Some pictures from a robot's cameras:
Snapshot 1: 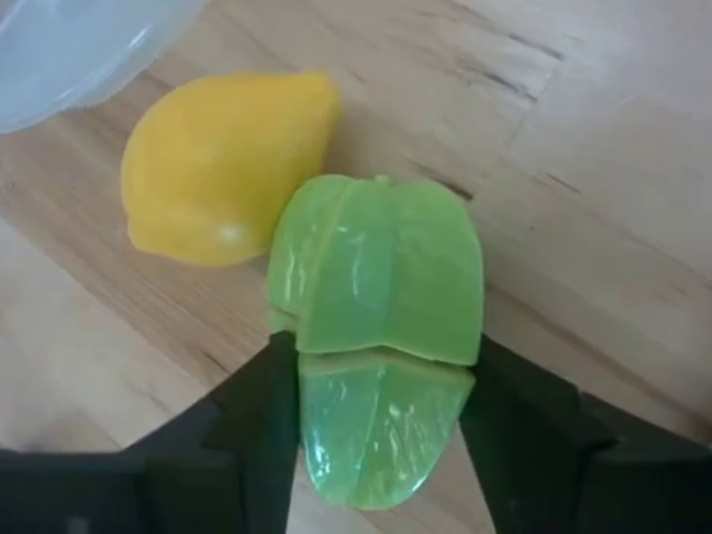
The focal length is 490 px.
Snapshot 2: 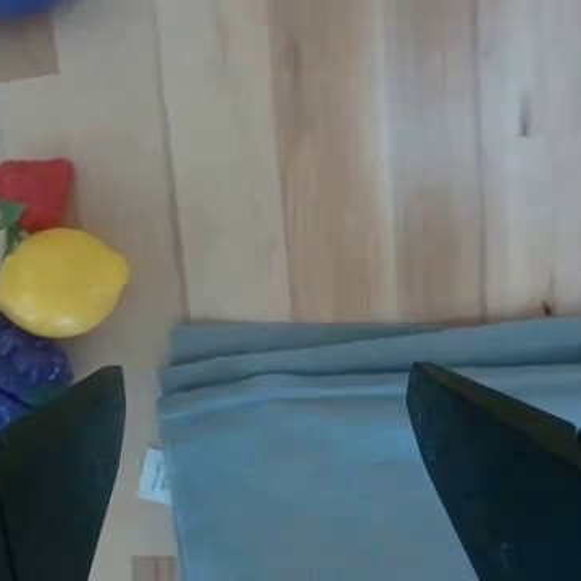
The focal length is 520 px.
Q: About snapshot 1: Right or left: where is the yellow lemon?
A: left
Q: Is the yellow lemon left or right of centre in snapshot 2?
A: left
